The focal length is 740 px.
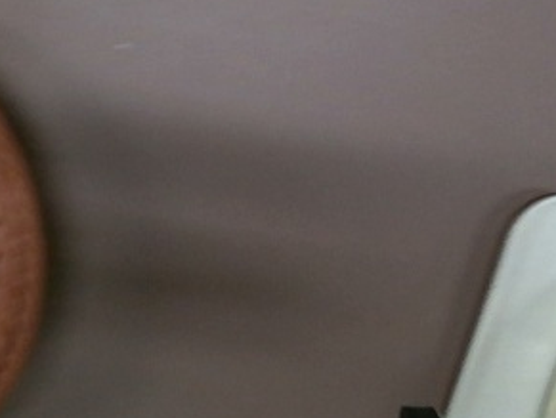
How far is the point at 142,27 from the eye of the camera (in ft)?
1.332

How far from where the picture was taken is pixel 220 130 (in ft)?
1.387

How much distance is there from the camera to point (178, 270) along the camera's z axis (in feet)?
1.444

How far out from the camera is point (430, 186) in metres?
0.440

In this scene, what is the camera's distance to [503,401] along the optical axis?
18.55 inches

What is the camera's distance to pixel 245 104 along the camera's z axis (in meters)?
0.420

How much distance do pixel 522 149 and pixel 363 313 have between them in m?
0.135

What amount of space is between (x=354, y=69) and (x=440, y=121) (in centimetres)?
5.9

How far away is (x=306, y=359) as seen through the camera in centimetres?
46.0

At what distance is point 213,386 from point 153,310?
6.1 cm

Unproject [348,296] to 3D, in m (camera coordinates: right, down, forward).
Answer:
(0.042, 0.053, 0.452)

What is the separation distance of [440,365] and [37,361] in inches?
9.73

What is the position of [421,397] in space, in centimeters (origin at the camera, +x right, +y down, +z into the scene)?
(8.9, 11.8, 47.2)

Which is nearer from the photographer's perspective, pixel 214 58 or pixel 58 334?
pixel 214 58

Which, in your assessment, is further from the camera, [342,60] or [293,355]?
[293,355]

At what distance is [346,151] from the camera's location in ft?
1.415

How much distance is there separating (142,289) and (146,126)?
9.7 cm

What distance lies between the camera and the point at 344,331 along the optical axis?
457 millimetres

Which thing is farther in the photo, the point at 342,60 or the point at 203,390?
the point at 203,390

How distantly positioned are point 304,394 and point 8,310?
187mm

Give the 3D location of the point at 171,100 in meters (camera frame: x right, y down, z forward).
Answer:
(-0.061, -0.062, 0.416)
